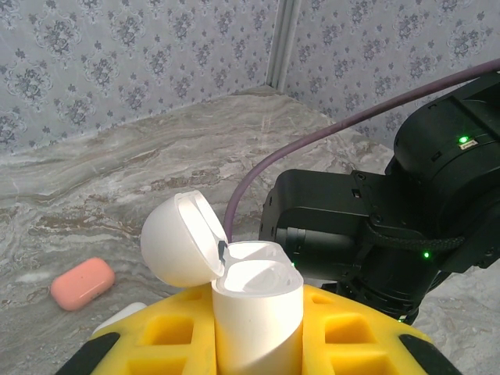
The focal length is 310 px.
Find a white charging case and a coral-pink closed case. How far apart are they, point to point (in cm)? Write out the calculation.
White charging case: pixel (258, 308), depth ≈ 6.1 cm
Coral-pink closed case: pixel (82, 283), depth ≈ 32.8 cm
Offset in the image plane ≈ 19.8 cm
Depth offset = 32.8 - 6.1 = 26.7 cm
Total distance = √(offset in the image plane² + depth offset²) = √(19.8² + 26.7²) = 33.2 cm
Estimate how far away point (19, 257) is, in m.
0.360
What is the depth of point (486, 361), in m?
0.346
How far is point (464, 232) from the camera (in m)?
0.153
